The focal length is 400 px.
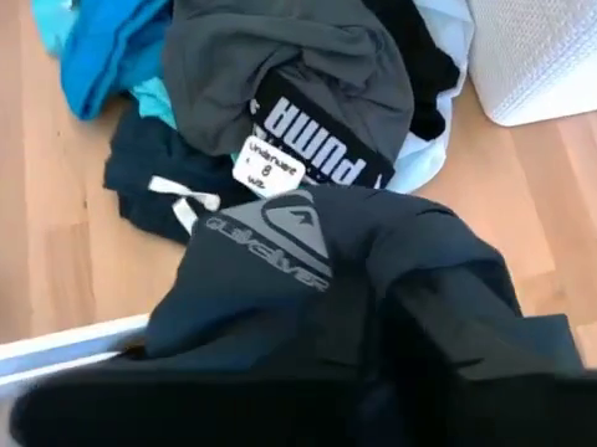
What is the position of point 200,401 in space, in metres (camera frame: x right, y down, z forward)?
(-0.008, 0.015, 0.035)

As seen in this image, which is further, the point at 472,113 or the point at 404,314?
the point at 472,113

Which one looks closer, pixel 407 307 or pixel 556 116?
pixel 407 307

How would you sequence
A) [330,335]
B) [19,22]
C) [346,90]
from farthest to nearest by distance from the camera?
[19,22] > [346,90] > [330,335]

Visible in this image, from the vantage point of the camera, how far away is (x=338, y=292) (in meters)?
0.087

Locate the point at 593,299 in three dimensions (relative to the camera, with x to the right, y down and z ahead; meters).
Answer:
(0.267, 0.069, 0.339)

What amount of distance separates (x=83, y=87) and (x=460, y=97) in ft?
1.092

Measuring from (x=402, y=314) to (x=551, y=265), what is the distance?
13.41 inches

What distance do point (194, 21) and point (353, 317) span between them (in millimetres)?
268

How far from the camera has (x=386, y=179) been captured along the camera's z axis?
12.03 inches

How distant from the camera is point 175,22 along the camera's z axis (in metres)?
0.291

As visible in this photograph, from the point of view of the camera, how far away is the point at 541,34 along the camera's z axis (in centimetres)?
25.1

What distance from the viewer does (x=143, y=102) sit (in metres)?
0.331

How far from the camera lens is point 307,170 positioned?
0.967 ft

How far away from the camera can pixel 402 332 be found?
0.081 metres

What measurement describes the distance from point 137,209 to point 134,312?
83mm

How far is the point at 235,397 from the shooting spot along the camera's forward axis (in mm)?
34
